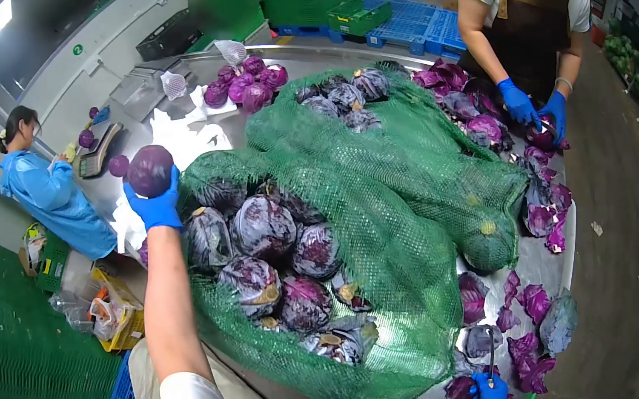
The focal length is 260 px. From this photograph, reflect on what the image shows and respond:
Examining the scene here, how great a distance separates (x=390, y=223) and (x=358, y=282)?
0.123 m

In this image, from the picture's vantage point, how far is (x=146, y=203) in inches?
15.46

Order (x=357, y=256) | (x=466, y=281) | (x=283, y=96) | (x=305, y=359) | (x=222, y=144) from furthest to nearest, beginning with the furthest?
(x=222, y=144)
(x=283, y=96)
(x=466, y=281)
(x=357, y=256)
(x=305, y=359)

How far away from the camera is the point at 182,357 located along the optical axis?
9.92 inches

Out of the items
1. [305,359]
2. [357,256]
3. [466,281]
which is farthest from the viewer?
[466,281]

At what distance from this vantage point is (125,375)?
3.655 ft

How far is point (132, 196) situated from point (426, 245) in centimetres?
55.9

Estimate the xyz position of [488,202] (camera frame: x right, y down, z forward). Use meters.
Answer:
(0.372, 0.003, 0.492)

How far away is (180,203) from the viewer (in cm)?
54.1

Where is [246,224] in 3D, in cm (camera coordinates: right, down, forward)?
(-12.8, 4.3, 44.8)

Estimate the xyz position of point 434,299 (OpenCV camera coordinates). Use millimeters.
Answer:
(224, 193, 450)

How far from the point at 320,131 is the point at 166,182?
1.261ft

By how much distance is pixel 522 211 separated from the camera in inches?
20.46

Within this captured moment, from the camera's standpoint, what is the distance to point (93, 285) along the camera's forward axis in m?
1.485

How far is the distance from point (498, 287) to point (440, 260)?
0.231 meters

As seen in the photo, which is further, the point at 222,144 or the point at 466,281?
the point at 222,144

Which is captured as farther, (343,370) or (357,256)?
(357,256)

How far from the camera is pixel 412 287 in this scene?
1.506ft

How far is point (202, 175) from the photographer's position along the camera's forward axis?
0.522 m

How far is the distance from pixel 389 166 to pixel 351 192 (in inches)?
4.97

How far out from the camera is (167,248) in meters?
0.354

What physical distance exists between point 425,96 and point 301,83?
399mm

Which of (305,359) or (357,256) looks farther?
(357,256)
